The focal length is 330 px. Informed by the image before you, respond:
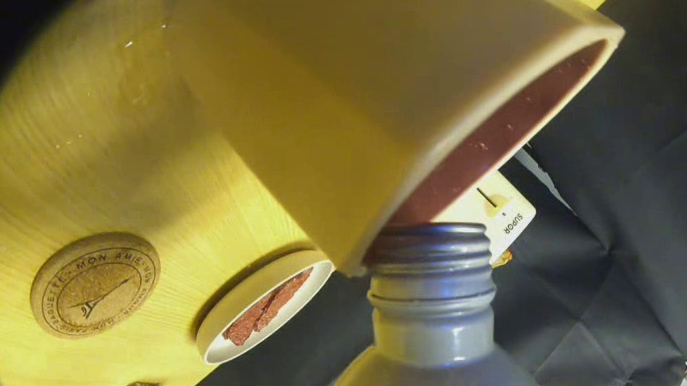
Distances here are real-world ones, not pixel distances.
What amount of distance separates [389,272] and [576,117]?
921 mm

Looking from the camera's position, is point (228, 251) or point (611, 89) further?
point (611, 89)

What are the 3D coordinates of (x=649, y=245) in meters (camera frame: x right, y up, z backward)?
(0.921, -0.137, -0.670)

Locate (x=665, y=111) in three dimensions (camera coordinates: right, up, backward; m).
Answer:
(0.710, 0.288, -0.476)

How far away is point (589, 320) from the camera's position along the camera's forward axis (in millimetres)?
668

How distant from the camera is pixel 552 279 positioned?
0.721 metres

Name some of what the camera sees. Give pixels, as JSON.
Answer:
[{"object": "cup", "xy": [381, 84]}]

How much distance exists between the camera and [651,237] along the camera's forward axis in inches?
25.80

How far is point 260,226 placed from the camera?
0.263 metres

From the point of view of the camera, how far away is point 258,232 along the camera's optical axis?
0.269m

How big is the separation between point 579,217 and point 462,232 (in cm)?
105.8

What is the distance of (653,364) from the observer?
0.601m

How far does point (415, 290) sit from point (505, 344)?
0.754 meters

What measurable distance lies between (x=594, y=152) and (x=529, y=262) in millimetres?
416

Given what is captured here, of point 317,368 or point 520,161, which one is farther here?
point 520,161

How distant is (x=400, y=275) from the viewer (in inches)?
2.79

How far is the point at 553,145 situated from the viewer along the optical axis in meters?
0.822

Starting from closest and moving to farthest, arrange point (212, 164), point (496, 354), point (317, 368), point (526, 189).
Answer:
point (496, 354) < point (212, 164) < point (317, 368) < point (526, 189)
